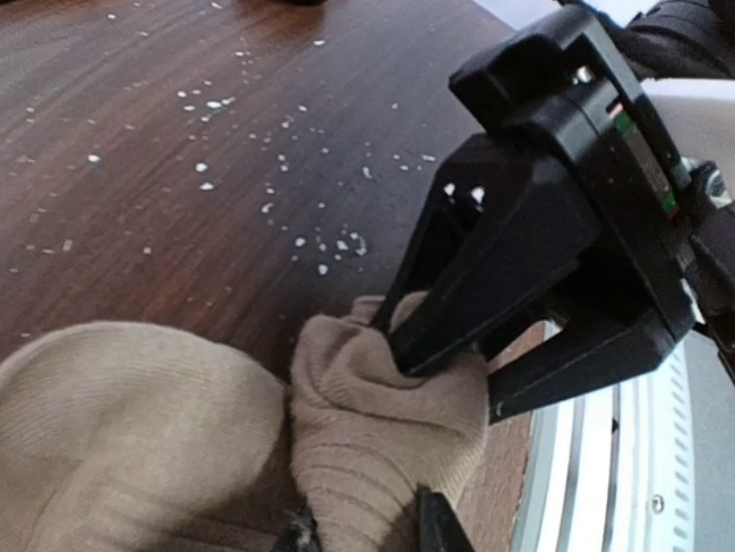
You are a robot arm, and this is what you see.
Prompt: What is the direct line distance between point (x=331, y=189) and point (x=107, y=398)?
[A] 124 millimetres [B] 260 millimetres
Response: A

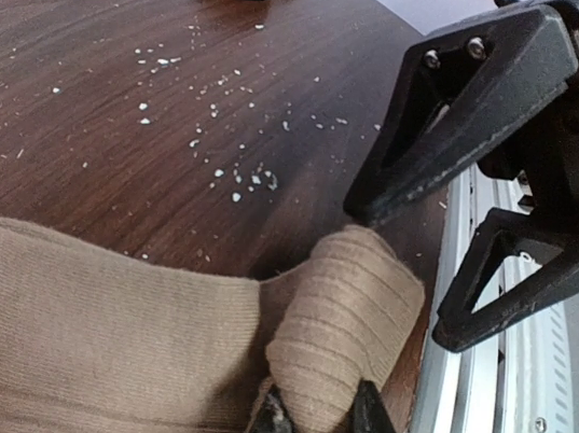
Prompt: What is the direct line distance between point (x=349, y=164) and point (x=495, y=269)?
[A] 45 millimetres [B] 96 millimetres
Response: B

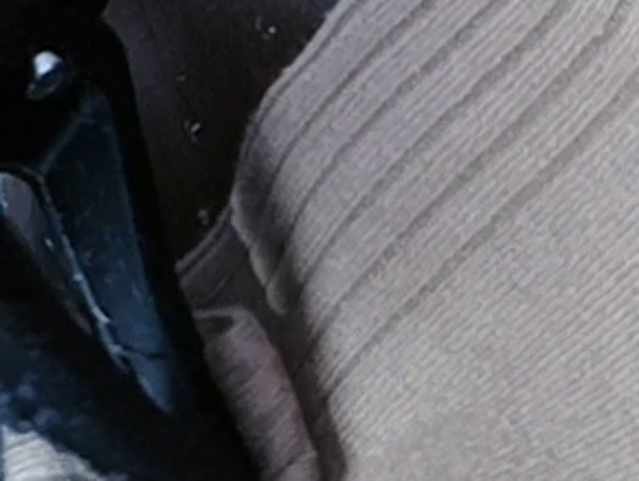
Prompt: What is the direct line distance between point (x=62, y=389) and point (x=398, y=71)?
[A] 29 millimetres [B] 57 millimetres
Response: B

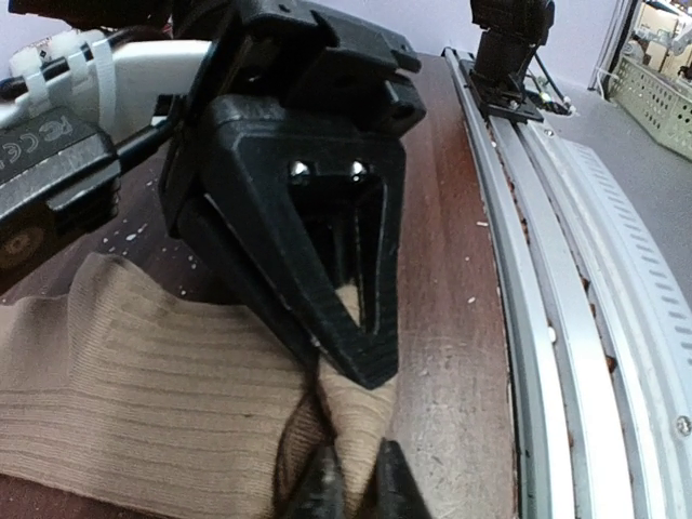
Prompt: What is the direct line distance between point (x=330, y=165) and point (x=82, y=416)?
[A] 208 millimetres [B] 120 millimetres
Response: B

